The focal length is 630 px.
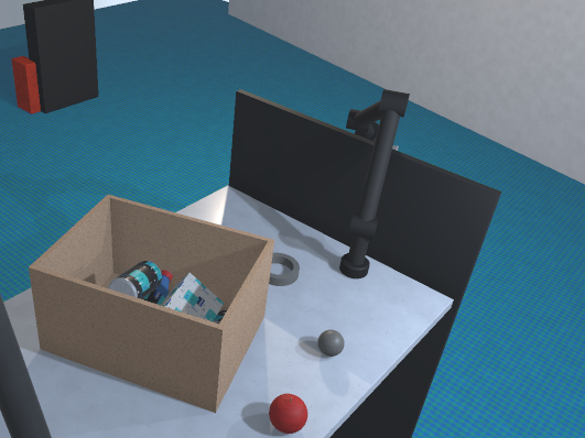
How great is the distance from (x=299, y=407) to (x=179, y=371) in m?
0.233

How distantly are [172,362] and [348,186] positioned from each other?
0.725m

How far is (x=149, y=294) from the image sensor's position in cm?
132.1

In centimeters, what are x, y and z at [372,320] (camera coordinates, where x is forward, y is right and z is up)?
(148.6, 18.4, -23.7)

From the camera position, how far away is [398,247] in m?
1.653

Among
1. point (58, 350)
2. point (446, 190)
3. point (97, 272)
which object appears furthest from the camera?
point (446, 190)

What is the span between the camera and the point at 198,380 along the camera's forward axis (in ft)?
3.818

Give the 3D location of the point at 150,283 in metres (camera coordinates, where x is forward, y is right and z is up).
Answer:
(1.262, -0.291, -0.133)

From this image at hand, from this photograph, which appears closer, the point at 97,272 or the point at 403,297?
the point at 97,272

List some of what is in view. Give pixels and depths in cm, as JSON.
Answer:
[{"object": "ball", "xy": [331, 342], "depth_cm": 133.7}, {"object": "can", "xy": [138, 280], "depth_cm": 122.7}]

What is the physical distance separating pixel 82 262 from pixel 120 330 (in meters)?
0.246

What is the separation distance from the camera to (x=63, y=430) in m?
1.111

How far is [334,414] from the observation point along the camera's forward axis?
1.240 m

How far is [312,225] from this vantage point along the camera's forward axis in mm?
1801

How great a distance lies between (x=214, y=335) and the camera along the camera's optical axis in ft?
3.579

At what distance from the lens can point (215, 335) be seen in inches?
42.92

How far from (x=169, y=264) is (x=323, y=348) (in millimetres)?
398
